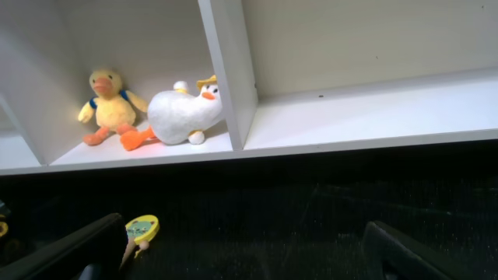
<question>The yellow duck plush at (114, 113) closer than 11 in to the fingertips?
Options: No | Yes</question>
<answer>No</answer>
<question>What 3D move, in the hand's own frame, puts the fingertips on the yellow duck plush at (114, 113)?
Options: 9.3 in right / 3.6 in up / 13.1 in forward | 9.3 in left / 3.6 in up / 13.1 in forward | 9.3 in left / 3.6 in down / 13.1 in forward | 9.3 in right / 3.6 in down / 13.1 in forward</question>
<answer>9.3 in left / 3.6 in down / 13.1 in forward</answer>
